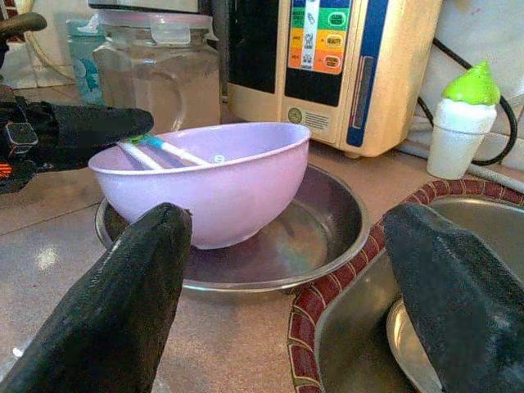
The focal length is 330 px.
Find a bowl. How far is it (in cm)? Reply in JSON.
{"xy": [208, 183], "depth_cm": 16.3}
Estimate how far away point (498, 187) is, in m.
0.35
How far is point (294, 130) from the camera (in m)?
0.24
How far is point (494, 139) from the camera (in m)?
0.39
